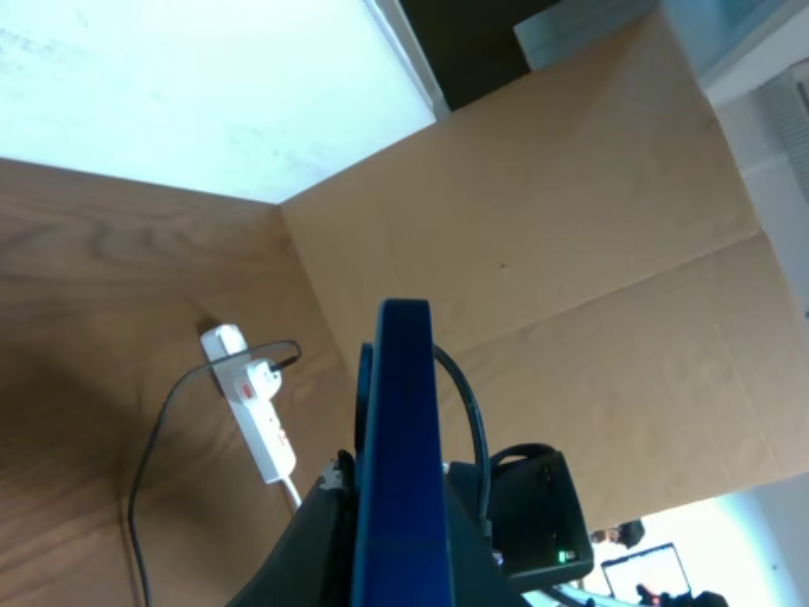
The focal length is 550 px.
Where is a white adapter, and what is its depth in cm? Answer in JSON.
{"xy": [251, 381], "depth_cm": 64.8}
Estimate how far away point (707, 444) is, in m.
0.95
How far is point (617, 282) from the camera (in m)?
0.95
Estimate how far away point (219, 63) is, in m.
0.51
